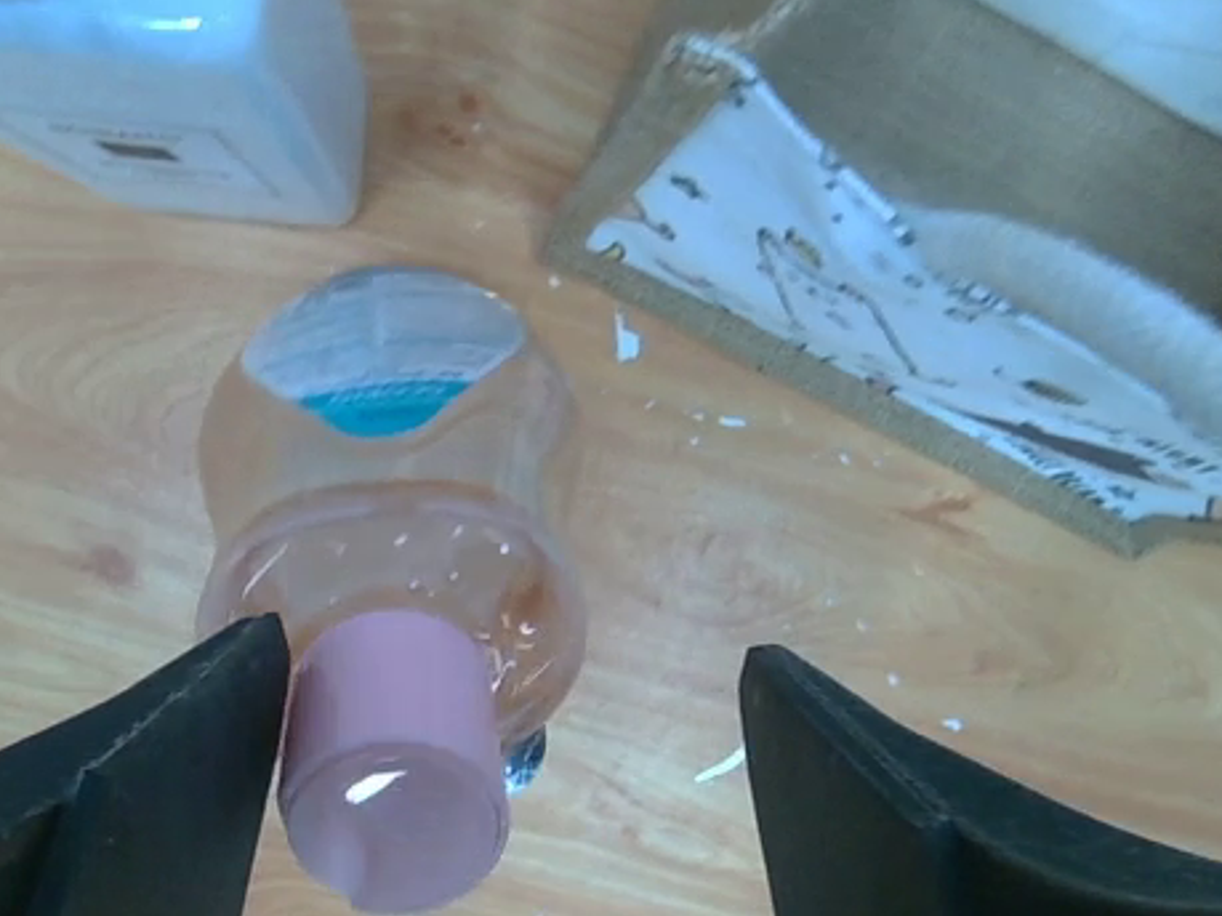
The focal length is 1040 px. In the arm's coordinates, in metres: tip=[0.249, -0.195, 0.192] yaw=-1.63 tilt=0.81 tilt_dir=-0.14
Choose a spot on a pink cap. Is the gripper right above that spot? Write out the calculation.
Pink cap: pixel (390, 794)
Going straight down, the gripper lands at: (502, 635)
Gap right in the image ≈ -0.016 m
Gap up in the image ≈ -0.013 m
Image right, in the arm's axes = (cos(yaw), sin(yaw)) = (cos(-1.63), sin(-1.63)) = (-0.059, -0.998)
Image up, in the arm's axes = (-sin(yaw), cos(yaw)) = (0.998, -0.059)
Move = gap right * image right + gap up * image up = -0.016 * (-0.059, -0.998) + (-0.013) * (0.998, -0.059) = (-0.012, 0.017) m
Target = tip + move = (0.249, -0.195) + (-0.012, 0.017) = (0.237, -0.178) m
Distance to move = sqrt((-0.012)^2 + 0.017^2) = 0.021 m
Lined up (within 0.02 m)? 0.021 >= 0.02, so no
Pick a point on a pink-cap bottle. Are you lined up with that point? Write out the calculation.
Pink-cap bottle: pixel (390, 430)
Going straight down, the gripper lands at: (502, 635)
Gap right in the image ≈ -0.020 m
Gap up in the image ≈ 0.034 m
Image right, in the arm's axes = (cos(yaw), sin(yaw)) = (cos(-1.63), sin(-1.63)) = (-0.059, -0.998)
Image up, in the arm's axes = (-sin(yaw), cos(yaw)) = (0.998, -0.059)
Move = gap right * image right + gap up * image up = -0.020 * (-0.059, -0.998) + 0.034 * (0.998, -0.059) = (0.035, 0.018) m
Target = tip + move = (0.249, -0.195) + (0.035, 0.018) = (0.284, -0.177) m
Distance to move = sqrt(0.035^2 + 0.018^2) = 0.039 m
Lined up (within 0.02 m)? 0.039 >= 0.02, so no
